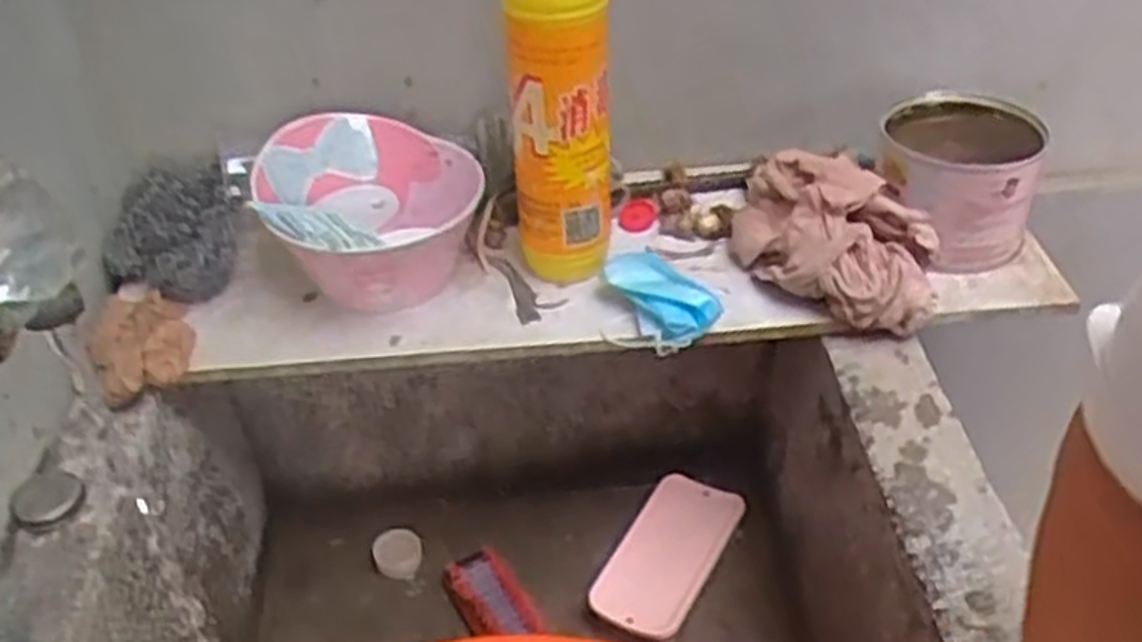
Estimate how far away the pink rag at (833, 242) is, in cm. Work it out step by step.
Opposite edges: (735, 212), (930, 315)
Real size ≈ 13.6 cm
Apparent size = √((930 - 735)² + (315 - 212)²) = 221 px
Focal length ≈ 1080 px
Depth = focal length · real size / apparent size = 1080 · 13.6 / 221 = 66.5 cm
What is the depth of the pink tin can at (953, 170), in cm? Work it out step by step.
Opposite edges: (960, 91), (960, 273)
Real size ≈ 11.7 cm
Apparent size = 273 - 91 = 182 px
Depth = focal length · real size / apparent size = 1080 · 11.7 / 182 = 69.4 cm
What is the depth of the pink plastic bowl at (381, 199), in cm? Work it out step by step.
Opposite edges: (249, 194), (483, 194)
Real size ≈ 14.7 cm
Apparent size = 483 - 249 = 234 px
Depth = focal length · real size / apparent size = 1080 · 14.7 / 234 = 67.8 cm
